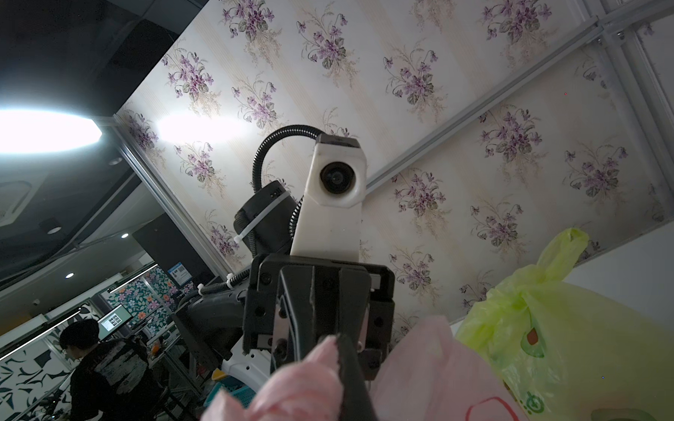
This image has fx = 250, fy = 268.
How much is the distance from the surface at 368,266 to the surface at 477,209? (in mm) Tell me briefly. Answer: Looks like 543 mm.
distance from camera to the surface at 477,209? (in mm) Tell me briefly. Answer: It's roughly 618 mm from the lens.
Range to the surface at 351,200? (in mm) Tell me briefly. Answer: The camera is 151 mm from the surface at 351,200.
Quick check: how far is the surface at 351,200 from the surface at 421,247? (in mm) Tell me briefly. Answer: About 564 mm.
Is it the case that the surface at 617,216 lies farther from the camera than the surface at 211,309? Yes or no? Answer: yes
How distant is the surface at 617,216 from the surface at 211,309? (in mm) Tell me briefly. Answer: They're about 849 mm apart.
